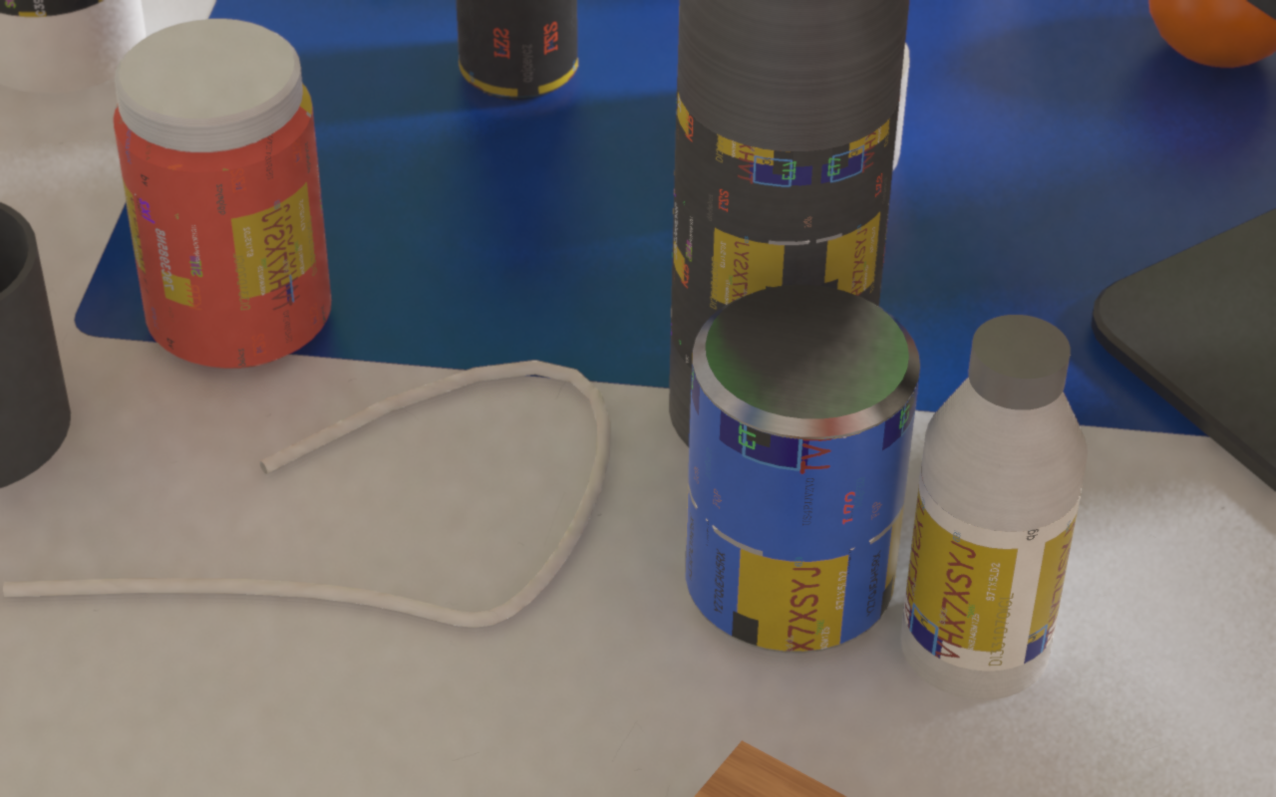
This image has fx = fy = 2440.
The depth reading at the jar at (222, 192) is 88 cm.
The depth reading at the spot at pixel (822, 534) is 80 cm.
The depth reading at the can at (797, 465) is 77 cm.
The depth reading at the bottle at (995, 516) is 77 cm.
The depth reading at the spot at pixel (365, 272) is 99 cm.
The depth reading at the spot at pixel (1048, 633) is 82 cm.
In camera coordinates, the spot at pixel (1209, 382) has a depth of 93 cm.
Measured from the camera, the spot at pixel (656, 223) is 101 cm away.
